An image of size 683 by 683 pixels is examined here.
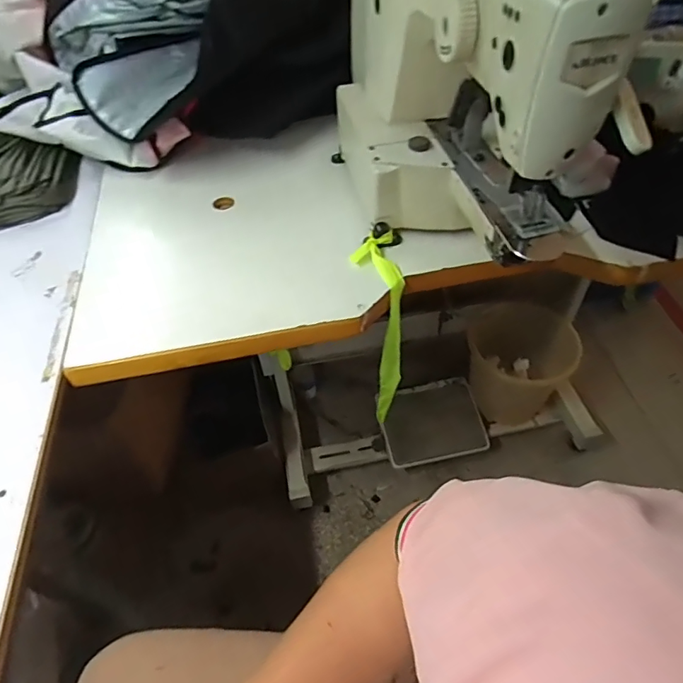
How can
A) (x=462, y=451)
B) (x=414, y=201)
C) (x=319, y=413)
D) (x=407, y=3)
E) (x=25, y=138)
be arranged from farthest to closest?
(x=319, y=413) → (x=462, y=451) → (x=25, y=138) → (x=414, y=201) → (x=407, y=3)

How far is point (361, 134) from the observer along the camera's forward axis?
72.4 centimetres

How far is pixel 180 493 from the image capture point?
1.127 metres

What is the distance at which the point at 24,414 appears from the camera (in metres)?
0.621

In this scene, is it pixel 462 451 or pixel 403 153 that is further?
pixel 462 451

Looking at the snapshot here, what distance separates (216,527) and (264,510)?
0.117 meters

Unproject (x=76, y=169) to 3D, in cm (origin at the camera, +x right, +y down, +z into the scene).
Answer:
(-51.6, -33.5, 96.7)

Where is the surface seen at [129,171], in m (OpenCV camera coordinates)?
(-0.388, -0.310, 0.905)

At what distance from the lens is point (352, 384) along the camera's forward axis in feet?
4.789

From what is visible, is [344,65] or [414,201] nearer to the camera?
[414,201]

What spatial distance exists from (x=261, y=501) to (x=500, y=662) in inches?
41.58

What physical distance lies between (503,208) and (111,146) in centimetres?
65.4

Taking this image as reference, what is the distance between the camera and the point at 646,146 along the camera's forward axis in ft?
1.583

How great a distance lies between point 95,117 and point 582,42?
74.2cm

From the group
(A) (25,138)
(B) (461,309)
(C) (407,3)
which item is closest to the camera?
(C) (407,3)

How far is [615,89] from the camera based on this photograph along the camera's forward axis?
1.487 ft

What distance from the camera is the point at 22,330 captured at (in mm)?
717

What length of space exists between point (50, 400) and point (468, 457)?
101.0 centimetres

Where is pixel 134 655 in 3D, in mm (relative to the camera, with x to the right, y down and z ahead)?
(-214, 325, 514)

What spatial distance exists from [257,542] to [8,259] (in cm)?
80.3

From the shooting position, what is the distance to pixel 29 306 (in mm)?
747

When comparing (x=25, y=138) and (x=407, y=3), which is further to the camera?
(x=25, y=138)

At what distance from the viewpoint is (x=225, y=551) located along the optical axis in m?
1.178
